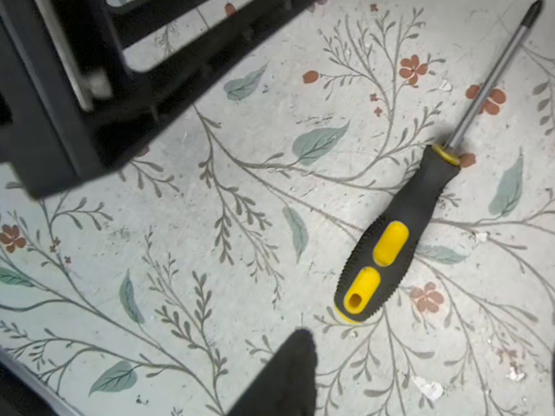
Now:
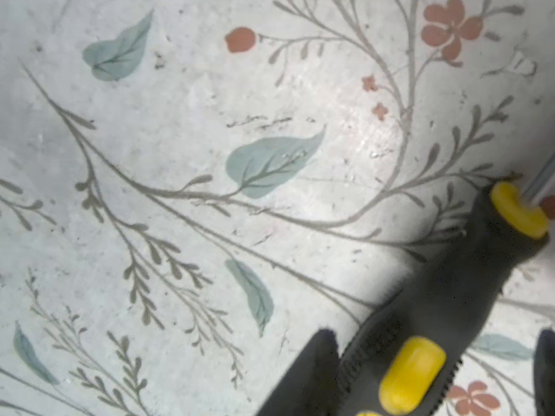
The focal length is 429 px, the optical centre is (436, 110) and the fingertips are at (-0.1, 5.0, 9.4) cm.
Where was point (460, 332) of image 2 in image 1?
[418, 216]
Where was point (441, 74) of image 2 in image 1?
[408, 91]
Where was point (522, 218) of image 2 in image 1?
[447, 155]
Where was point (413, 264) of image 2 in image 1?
[391, 199]
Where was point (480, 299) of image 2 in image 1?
[429, 196]
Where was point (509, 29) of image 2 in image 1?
[439, 69]
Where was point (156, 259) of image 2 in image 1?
[238, 211]
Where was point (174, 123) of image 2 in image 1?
[267, 122]
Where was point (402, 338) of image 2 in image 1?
[386, 223]
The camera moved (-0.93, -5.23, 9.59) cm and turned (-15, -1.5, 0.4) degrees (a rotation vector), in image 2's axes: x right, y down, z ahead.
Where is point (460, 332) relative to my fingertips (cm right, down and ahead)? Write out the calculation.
Same point in image 1: (418, 216)
Lens distortion: small
Without the rotation = (418, 216) rotated by (15, 1.5, -0.4) degrees = (430, 102)
Parallax in y = 102 − 332 = -230 px
Pixels from centre = 102 − 110 = -8 px
Depth = (focal length × move down − pixels from centre × move ahead) ÷ parallax = (429 × (-5.23) − (-8) × 9.59) ÷ (-230) = (-2243.67 − (-76.72)) ÷ (-230) = -2166.95 ÷ (-230) = 9.4 cm
Right of the camera ≈ 0.5 cm
Down from the camera ≈ 4.5 cm
From the fingertips = (right, down, depth) − fingertips = (0.5, 4.5, 9.4) − (-0.1, 5.0, 9.4) = (0.6, -0.5, 0.0) cm
Is that point where the fingertips would close? yes
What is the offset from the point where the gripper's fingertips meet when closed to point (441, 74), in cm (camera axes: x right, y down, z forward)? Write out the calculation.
Same point in image 1: (408, 91)
Lens distortion: small
Without the rotation = (408, 91) rotated by (15, 1.5, -0.4) degrees = (418, -25)
Parallax in y = -25 − 74 = -99 px
Pixels from centre = -25 − 110 = -135 px
Depth = (focal length × move down − pixels from centre × move ahead) ÷ parallax = (429 × (-5.23) − (-135) × 9.59) ÷ (-99) = (-2243.67 − (-1294.65)) ÷ (-99) = -949.02 ÷ (-99) = 9.6 cm
Right of the camera = (x − centre x) × depth ÷ focal length = (441 − 436) × 9.6 ÷ 429 = 0.1 cm
Down from the camera = (y − centre y) × depth ÷ focal length = (74 − 110) × 9.6 ÷ 429 = -0.8 cm
From the fingertips = (right, down, depth) − fingertips = (0.1, -0.8, 9.6) − (-0.1, 5.0, 9.4) = (0.2, -5.8, 0.2) cm
Is that point where the fingertips would close? no
